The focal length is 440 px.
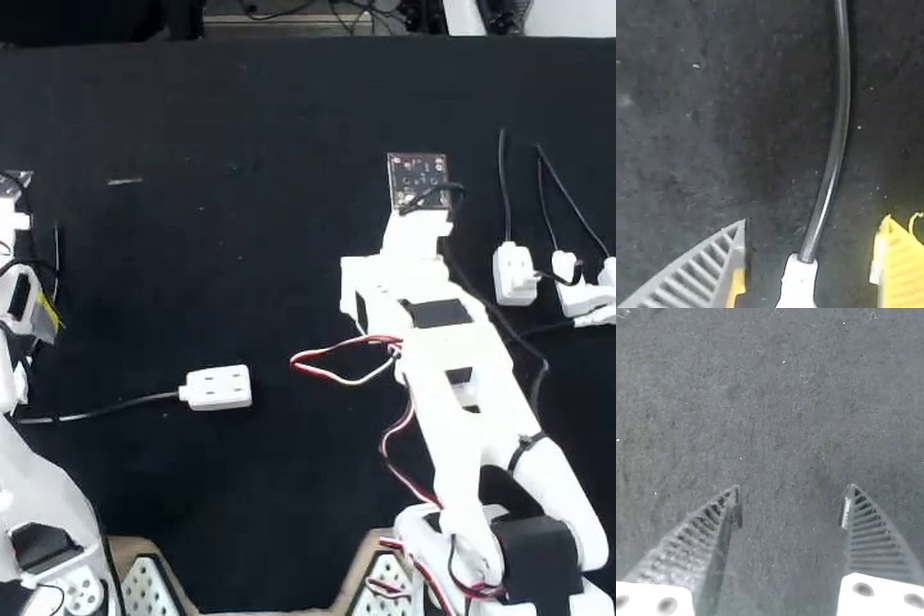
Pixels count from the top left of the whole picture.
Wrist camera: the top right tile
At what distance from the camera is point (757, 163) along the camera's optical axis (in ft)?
0.400

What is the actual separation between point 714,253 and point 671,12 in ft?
0.191

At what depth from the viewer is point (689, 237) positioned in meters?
0.132

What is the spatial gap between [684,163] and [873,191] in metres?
0.053

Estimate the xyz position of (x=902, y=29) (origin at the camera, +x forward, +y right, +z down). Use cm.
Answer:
(10.8, 3.2, -3.0)

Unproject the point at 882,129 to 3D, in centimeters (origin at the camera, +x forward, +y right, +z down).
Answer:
(11.8, 3.0, -0.7)

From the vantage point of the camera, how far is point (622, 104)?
0.381 feet

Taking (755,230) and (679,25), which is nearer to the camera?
(679,25)

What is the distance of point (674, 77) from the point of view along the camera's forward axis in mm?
113

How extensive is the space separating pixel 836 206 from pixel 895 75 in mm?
40

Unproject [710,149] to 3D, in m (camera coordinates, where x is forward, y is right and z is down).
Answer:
(0.121, -0.016, -0.001)

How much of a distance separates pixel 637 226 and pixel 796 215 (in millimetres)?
46

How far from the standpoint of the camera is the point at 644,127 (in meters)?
0.118

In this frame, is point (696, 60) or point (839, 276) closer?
point (696, 60)

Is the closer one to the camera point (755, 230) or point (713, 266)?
point (713, 266)

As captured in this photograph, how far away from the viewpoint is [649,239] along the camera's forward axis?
0.132m

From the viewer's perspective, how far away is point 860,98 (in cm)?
11.5

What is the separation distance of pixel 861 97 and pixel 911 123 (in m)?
0.016

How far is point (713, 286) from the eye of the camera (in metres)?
0.098

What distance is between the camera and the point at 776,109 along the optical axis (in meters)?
0.116

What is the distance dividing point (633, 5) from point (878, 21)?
5.8cm
